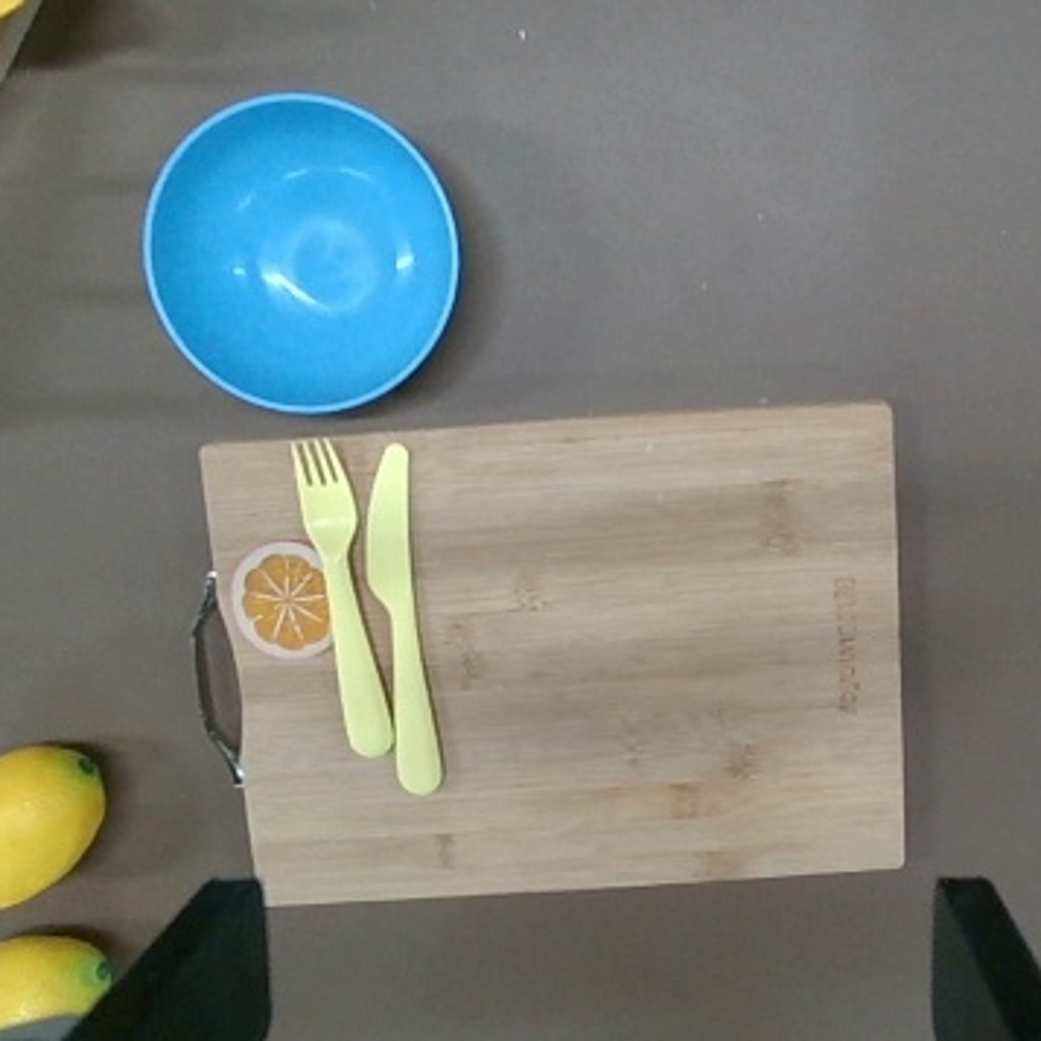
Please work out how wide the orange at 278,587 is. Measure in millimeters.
46 millimeters
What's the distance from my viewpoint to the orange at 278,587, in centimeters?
54.1 centimeters
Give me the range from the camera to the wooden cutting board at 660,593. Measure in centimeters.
54.6 centimeters
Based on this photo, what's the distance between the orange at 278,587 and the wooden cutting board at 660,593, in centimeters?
18.3 centimeters
